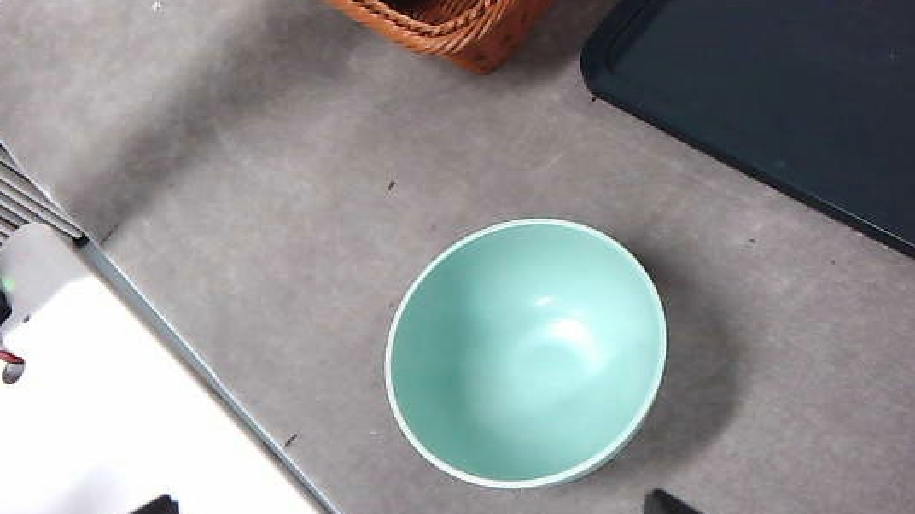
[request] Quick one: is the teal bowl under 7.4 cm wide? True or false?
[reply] false
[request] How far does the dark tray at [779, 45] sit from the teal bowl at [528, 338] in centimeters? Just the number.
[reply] 19.2
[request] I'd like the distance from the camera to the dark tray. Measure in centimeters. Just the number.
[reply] 38.2
